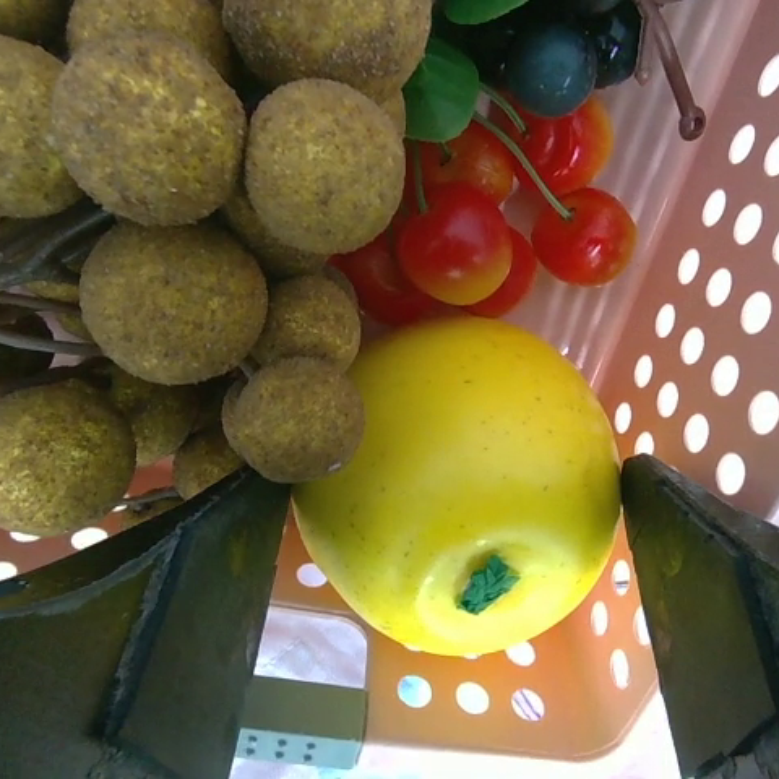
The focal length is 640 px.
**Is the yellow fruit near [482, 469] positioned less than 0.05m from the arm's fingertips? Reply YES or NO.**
YES.

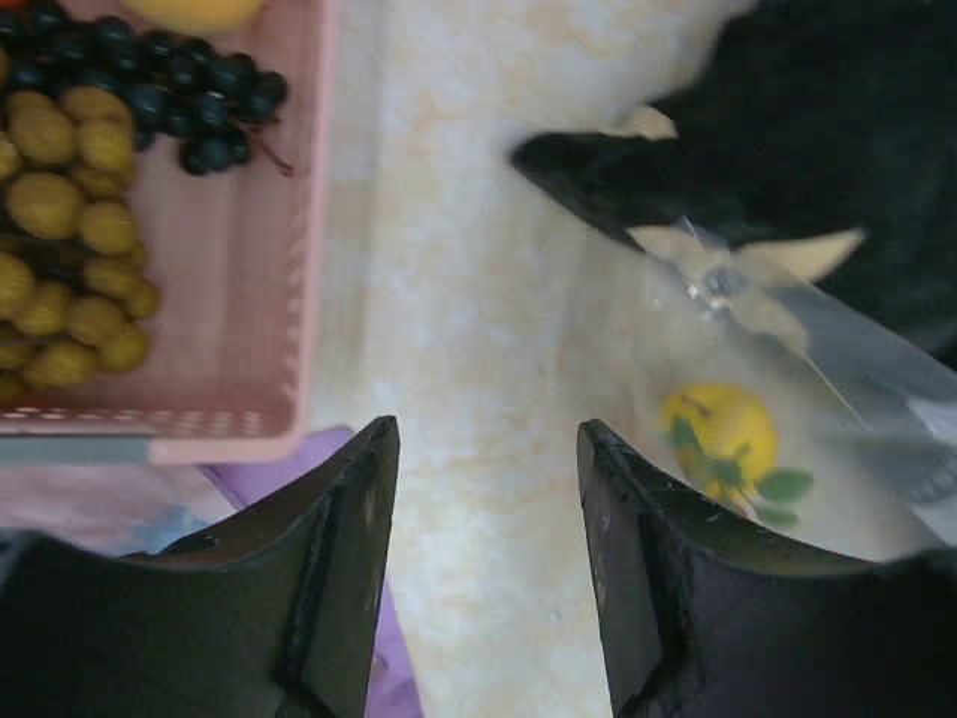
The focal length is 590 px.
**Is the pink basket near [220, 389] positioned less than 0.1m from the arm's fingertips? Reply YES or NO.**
NO.

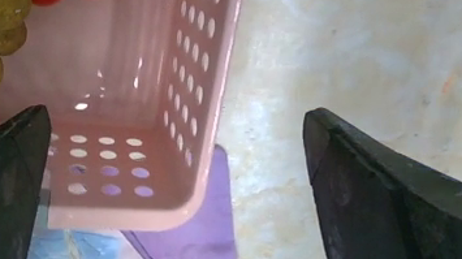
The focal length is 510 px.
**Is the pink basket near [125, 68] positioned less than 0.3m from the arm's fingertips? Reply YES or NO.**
YES.

